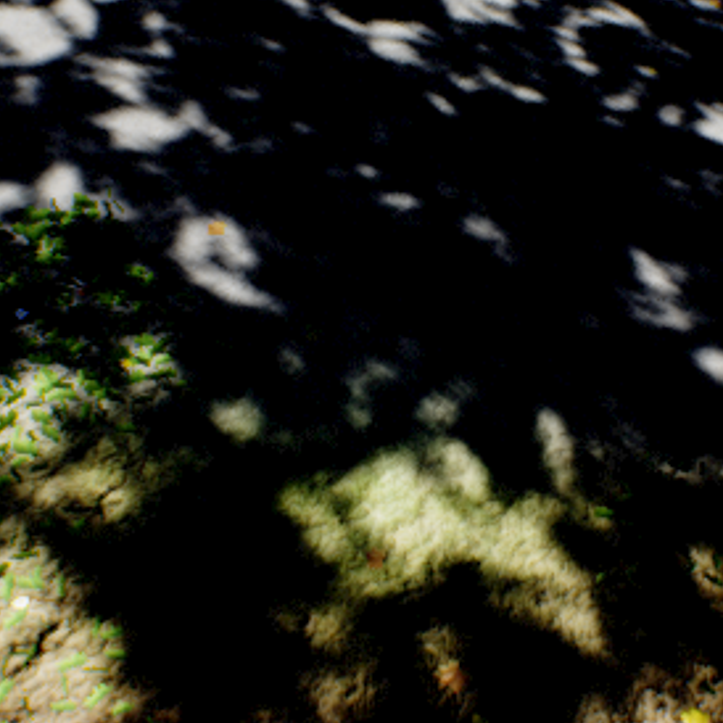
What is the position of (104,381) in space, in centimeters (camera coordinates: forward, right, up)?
(391, -111, -7)

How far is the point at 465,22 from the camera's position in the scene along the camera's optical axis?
643cm

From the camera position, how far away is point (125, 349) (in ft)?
13.0

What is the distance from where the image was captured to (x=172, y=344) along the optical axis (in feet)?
13.4

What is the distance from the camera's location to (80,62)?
5637 mm

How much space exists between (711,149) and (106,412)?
4.23 m

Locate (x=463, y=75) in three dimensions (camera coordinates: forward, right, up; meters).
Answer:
(5.90, 0.75, 2.07)

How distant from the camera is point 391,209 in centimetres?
483

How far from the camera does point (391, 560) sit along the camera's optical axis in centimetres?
340

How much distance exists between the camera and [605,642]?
3.20 meters

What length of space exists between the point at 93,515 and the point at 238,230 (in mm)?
1782

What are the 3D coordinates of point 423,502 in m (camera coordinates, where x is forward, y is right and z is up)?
(3.57, 0.28, -0.58)

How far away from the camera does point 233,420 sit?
12.5ft

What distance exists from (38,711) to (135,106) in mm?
3612

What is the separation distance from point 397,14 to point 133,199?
2.91 meters

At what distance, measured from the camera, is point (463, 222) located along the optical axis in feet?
15.7
